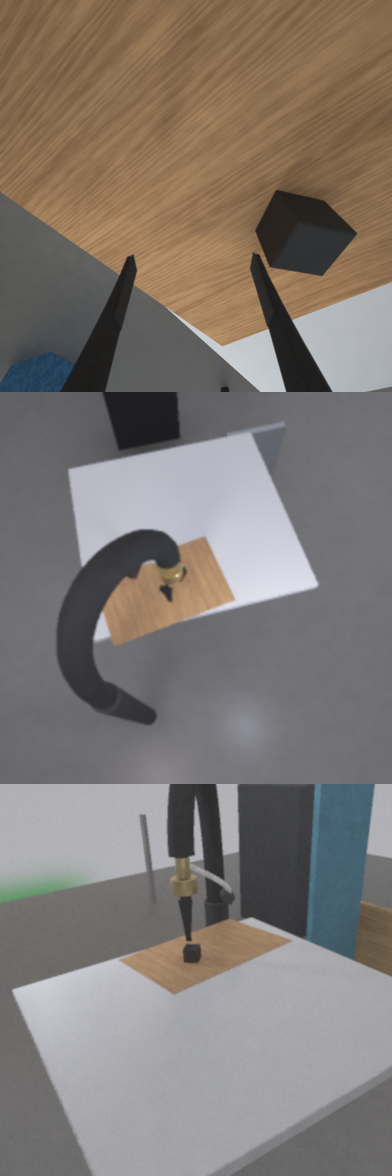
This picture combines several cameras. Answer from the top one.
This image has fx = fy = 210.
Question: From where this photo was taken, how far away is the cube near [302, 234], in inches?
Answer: 5.1 in.

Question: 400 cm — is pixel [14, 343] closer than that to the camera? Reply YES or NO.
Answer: YES.

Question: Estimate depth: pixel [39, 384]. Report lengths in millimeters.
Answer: 1916 mm.

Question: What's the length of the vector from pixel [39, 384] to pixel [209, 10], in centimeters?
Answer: 291.5 cm.

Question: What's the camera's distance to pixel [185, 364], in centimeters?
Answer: 231.3 cm.

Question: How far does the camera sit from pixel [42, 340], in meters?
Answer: 1.989 m.

